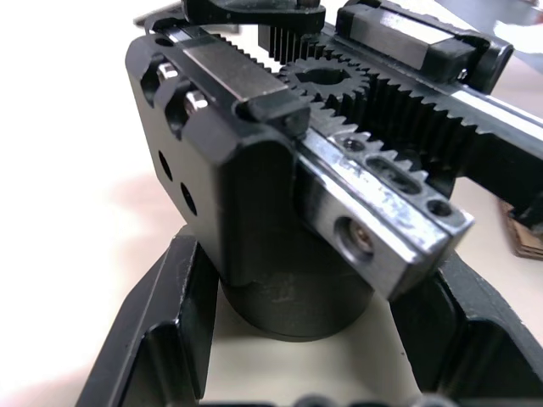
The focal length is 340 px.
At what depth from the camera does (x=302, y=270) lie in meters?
0.066

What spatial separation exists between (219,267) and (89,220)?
7.0cm

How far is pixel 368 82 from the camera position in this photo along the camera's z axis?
63 millimetres

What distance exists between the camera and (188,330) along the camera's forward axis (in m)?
0.062

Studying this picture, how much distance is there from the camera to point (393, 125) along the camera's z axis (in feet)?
0.208

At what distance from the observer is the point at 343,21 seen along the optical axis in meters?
0.072

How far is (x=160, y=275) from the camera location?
67 mm

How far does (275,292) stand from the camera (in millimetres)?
72

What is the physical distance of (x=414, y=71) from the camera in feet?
0.209

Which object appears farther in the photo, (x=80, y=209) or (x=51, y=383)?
(x=80, y=209)

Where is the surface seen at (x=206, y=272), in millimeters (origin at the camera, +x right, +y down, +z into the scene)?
(-14, 16, 75)

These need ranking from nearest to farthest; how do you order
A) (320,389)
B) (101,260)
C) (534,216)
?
(534,216), (320,389), (101,260)

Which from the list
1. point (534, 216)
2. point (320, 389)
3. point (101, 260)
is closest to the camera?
point (534, 216)

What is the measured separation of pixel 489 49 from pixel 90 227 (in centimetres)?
11.5

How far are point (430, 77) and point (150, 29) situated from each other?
5.7cm

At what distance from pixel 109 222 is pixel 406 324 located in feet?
0.306

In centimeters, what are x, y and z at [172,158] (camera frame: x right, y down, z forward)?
(-1.8, -0.8, 6.2)

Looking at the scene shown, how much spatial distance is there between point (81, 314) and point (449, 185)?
9.3cm

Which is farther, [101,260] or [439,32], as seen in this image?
[101,260]

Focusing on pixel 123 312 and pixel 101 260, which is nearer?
pixel 123 312

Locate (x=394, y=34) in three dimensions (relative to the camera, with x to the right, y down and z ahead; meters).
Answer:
(0.024, -0.032, 0.064)

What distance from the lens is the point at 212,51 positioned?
0.063 meters

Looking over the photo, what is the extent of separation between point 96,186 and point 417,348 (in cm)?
11.5
